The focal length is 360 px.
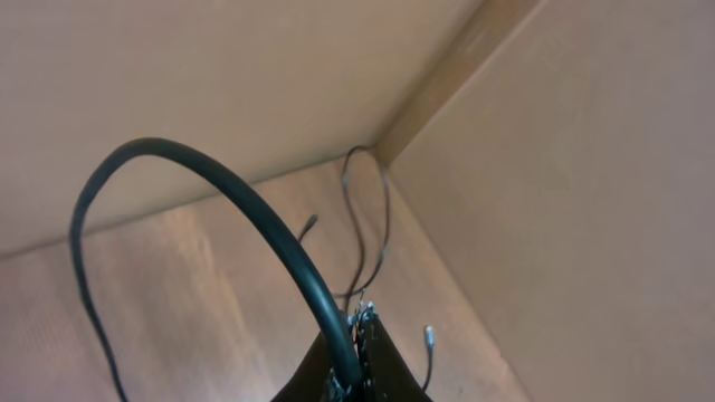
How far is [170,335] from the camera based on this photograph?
47.9 centimetres

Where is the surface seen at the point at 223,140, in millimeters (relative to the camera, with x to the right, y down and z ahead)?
(-182, -83, 490)

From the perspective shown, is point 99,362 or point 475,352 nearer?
point 99,362

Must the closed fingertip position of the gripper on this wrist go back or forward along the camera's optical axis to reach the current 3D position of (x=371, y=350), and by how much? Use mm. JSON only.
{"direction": "back", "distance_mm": 24}

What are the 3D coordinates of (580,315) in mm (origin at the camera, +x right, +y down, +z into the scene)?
(324, 167, 526)

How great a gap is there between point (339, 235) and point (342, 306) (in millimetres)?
126

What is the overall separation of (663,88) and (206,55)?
1.572 feet

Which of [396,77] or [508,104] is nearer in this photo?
[508,104]

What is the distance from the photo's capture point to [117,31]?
0.924 feet

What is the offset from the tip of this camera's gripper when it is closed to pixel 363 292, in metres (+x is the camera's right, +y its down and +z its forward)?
(0.009, 0.117, 0.510)

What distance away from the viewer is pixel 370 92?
0.584 meters

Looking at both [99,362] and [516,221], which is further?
[516,221]

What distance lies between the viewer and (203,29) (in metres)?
0.323

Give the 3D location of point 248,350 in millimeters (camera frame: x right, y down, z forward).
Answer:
(-155, 208, 506)

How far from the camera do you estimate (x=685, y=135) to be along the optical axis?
38.5 cm

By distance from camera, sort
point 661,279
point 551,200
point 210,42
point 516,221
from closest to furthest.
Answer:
point 210,42 → point 661,279 → point 551,200 → point 516,221

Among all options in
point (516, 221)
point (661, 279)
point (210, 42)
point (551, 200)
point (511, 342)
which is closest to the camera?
point (210, 42)

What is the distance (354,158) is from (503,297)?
1.255 feet

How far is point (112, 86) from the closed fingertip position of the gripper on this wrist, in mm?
346

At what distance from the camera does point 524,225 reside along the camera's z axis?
0.558m

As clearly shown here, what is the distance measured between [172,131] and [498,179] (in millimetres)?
464

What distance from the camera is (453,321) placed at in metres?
0.654

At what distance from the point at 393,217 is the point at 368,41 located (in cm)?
34.4

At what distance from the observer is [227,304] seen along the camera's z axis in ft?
1.718

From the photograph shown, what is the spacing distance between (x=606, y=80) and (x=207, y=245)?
57.8cm

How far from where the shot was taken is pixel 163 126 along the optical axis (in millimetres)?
404

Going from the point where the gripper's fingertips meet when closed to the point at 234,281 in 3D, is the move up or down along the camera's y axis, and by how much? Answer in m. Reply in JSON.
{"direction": "down", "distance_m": 0.086}
